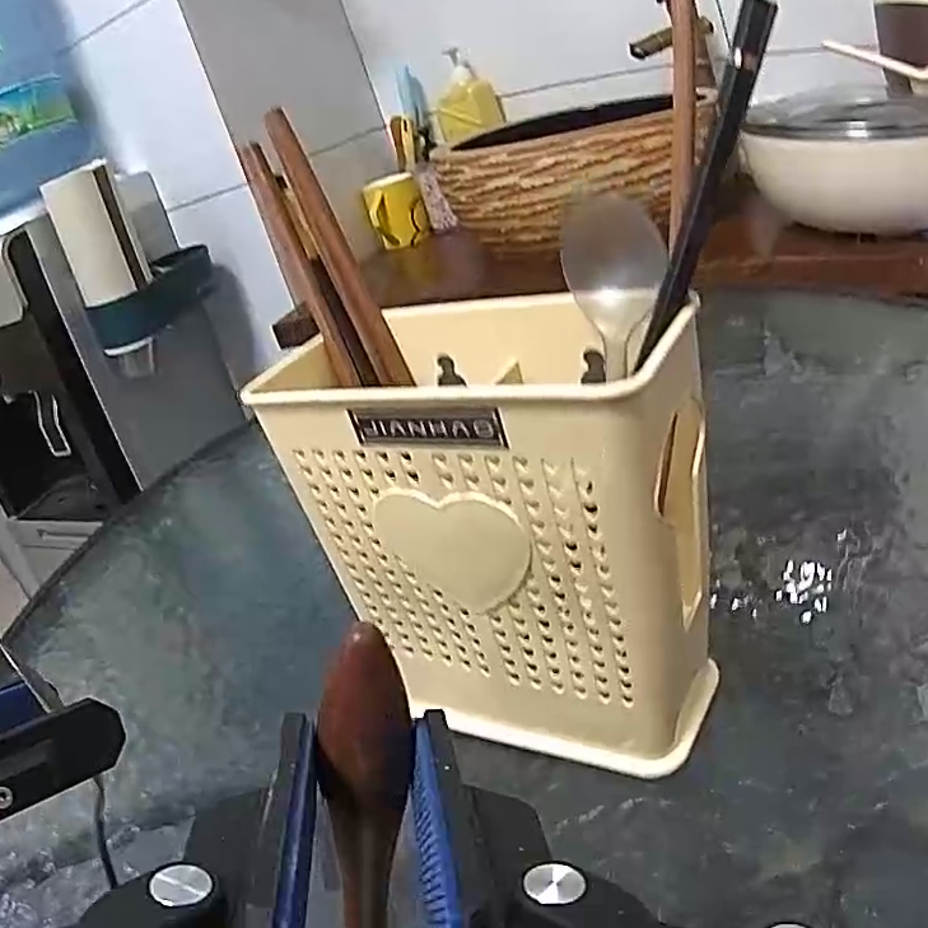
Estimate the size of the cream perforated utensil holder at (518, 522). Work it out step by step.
True size ~ 16.8 cm
Edges: (468, 303), (489, 738)
Apparent size = sqrt((489 - 468)**2 + (738 - 303)**2) = 436 px
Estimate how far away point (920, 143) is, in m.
0.515
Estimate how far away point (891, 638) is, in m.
0.267
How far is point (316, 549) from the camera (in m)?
0.481
